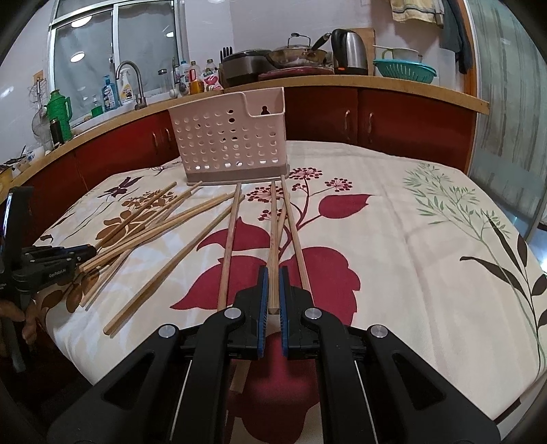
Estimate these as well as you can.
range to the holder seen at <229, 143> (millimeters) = 301
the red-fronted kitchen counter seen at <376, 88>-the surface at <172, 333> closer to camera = surface at <172, 333>
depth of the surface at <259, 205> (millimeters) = 275
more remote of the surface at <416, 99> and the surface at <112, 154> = surface at <112, 154>
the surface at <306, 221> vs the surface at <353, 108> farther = surface at <353, 108>
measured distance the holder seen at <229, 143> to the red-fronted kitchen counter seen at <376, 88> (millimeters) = 498
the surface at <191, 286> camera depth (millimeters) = 173
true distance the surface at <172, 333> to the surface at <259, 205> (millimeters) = 220
